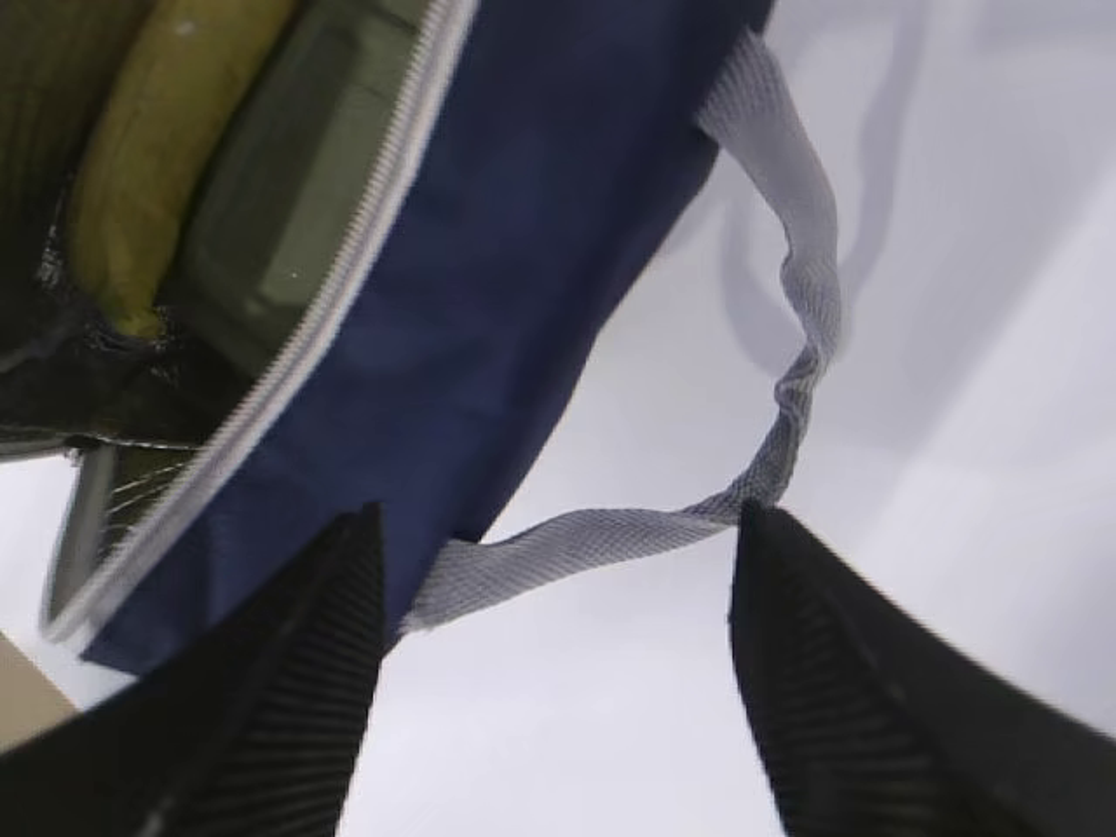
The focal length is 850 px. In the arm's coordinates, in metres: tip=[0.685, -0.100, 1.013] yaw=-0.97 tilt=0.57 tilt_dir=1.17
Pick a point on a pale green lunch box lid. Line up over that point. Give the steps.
Pale green lunch box lid: pixel (288, 210)
Going straight down, the gripper lands at: (724, 478)
Error right in the image ≈ -0.137 m
Error up in the image ≈ 0.093 m
Image right, in the arm's axes = (cos(yaw), sin(yaw)) = (cos(-0.97), sin(-0.97)) = (0.565, -0.825)
Image up, in the arm's axes = (-sin(yaw), cos(yaw)) = (0.825, 0.565)
Move = error right × image right + error up × image up = -0.137 × (0.565, -0.825) + 0.093 × (0.825, 0.565) = (-0.001, 0.166) m
Goal = tip + move = (0.685, -0.100) + (-0.001, 0.166) = (0.684, 0.066) m
Distance to move = √((-0.001)² + 0.166²) = 0.166 m
Lined up already (within 0.02 m)? 0.166 ≥ 0.02, so no
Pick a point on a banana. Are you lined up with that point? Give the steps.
Banana: pixel (166, 157)
Going straight down, the gripper lands at: (724, 478)
Error right in the image ≈ -0.163 m
Error up in the image ≈ 0.106 m
Image right, in the arm's axes = (cos(yaw), sin(yaw)) = (cos(-0.97), sin(-0.97)) = (0.565, -0.825)
Image up, in the arm's axes = (-sin(yaw), cos(yaw)) = (0.825, 0.565)
Move = error right × image right + error up × image up = -0.163 × (0.565, -0.825) + 0.106 × (0.825, 0.565) = (-0.005, 0.194) m
Goal = tip + move = (0.685, -0.100) + (-0.005, 0.194) = (0.680, 0.094) m
Distance to move = √((-0.005)² + 0.194²) = 0.194 m
Lined up (within 0.02 m)? 0.194 ≥ 0.02, so no
